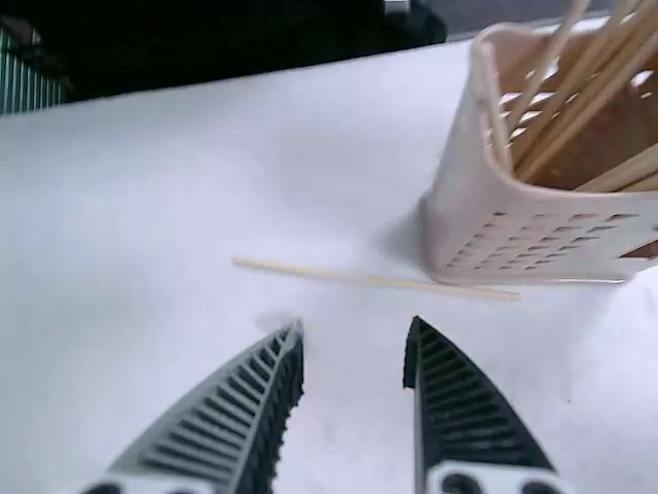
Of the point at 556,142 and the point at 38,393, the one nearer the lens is the point at 556,142.
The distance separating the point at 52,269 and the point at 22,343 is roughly 49 millimeters.
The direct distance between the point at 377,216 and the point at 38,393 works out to 236 millimeters.
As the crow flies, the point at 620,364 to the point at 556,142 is 150 millimeters.
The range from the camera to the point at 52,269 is 305 millimeters.
